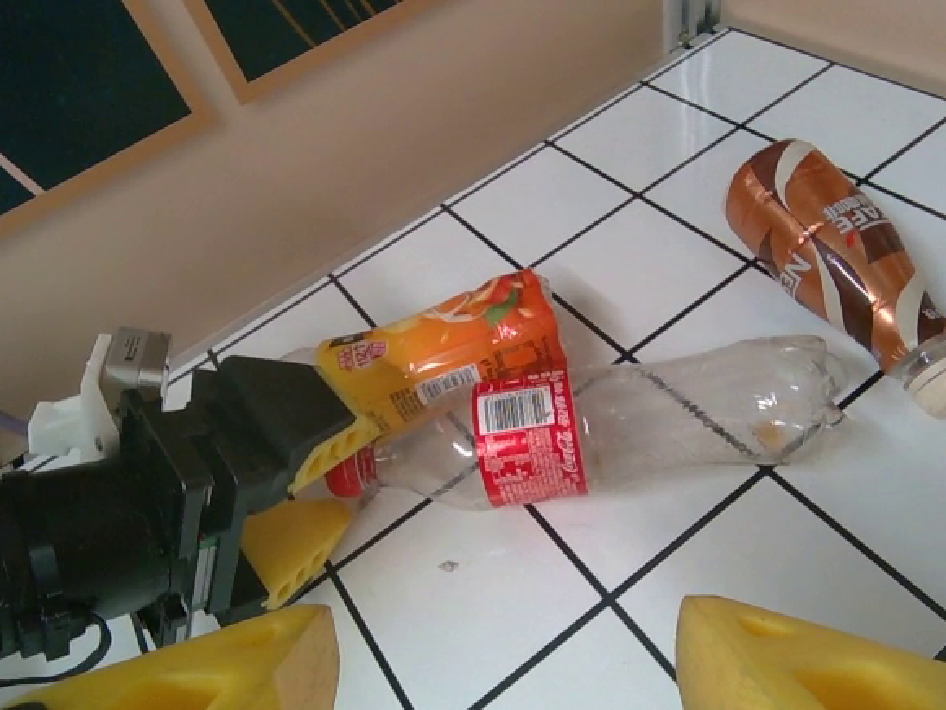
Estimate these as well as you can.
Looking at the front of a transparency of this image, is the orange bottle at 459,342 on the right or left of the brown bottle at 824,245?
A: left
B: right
A
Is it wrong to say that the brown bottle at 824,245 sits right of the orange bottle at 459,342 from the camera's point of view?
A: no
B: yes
A
